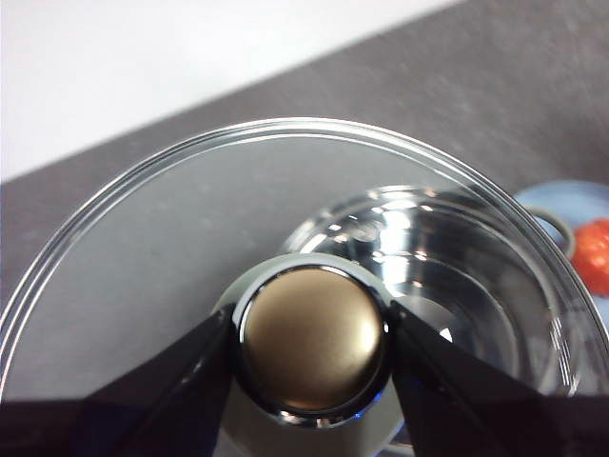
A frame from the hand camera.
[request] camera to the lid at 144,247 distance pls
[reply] ~22.7 inches
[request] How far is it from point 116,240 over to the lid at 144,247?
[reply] ~2.0 inches
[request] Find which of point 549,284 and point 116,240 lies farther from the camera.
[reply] point 116,240
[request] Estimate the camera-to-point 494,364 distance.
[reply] ~14.3 inches
